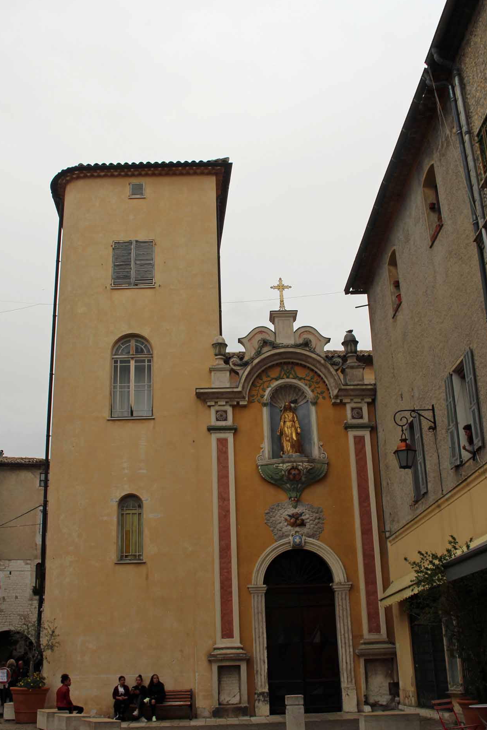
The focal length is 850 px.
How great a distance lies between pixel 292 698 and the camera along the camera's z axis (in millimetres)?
14197

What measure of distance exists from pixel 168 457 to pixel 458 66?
459 inches

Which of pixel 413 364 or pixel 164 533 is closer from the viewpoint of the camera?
pixel 413 364

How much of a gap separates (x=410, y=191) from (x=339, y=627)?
10239 mm

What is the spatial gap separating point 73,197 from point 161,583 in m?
11.2

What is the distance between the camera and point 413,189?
55.4ft

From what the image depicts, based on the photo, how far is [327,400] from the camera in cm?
2206

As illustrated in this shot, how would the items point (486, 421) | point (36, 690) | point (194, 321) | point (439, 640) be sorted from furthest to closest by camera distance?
point (194, 321)
point (36, 690)
point (439, 640)
point (486, 421)

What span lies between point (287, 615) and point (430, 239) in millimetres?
9867

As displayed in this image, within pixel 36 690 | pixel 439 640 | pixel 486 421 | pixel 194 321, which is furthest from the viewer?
pixel 194 321

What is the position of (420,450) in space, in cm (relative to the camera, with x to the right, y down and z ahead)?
(348, 169, 1667)

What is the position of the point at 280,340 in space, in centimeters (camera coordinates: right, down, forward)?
(99, -65, 2252)

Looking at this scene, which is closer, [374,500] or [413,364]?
[413,364]

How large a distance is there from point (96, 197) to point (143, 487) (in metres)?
8.63

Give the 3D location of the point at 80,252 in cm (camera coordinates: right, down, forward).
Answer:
(-453, -314, 2365)

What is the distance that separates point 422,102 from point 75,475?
12136mm

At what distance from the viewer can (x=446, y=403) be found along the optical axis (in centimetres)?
1484

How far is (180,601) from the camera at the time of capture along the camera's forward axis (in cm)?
2012

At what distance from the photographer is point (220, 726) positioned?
1767 centimetres

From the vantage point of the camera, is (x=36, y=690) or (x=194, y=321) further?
(x=194, y=321)

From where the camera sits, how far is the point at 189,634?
19857 mm

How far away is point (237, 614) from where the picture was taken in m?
20.0

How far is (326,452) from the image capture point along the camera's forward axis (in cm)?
2149
